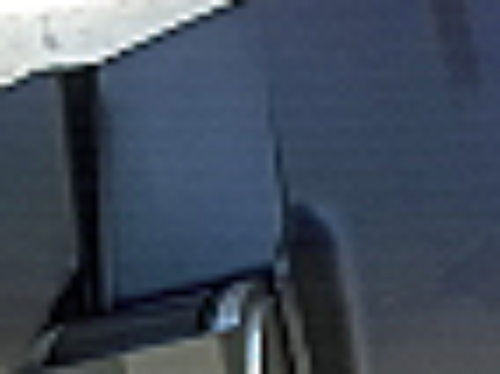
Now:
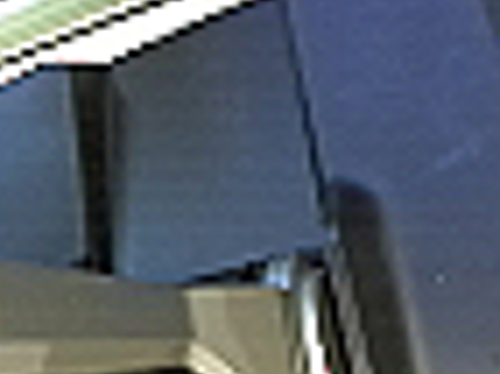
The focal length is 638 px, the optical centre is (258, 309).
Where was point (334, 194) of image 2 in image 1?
[292, 221]
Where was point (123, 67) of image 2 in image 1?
[113, 67]
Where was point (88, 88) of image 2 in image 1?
[79, 94]
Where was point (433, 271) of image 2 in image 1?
[381, 293]
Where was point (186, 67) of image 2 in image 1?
[168, 78]
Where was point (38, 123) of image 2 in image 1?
[34, 129]
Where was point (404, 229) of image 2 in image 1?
[356, 255]
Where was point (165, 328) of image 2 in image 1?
out of view
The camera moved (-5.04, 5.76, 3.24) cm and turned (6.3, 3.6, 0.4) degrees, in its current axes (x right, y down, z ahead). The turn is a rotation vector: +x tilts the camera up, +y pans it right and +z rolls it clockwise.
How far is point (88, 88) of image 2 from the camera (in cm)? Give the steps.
Same point in image 1: (79, 94)
Lens distortion: small
Without the rotation = (79, 94) rotated by (-6.3, -3.6, -0.4) degrees = (40, 168)
Parallax in y = 168 - 88 = 80 px
Pixels from centre = 168 - 309 = -141 px
Depth = (focal length * move down - pixels from centre * move ahead) / parallax = (638 * 5.76 - (-141) * 3.24) / 80 = (3674.88 - (-456.84)) / 80 = 4131.72 / 80 = 51.6 cm
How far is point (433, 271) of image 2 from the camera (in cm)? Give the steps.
Same point in image 1: (381, 293)
Lens distortion: small
Without the rotation = (381, 293) rotated by (-6.3, -3.6, -0.4) degrees = (340, 362)
Parallax in x = 340 - 433 = -93 px
Pixels from centre = 340 - 258 = 82 px
Depth = (focal length * move right - pixels from centre * move ahead) / parallax = (638 * (-5.04) - 82 * 3.24) / (-93) = (-3215.52 - 265.68) / (-93) = -3481.2 / (-93) = 37.4 cm
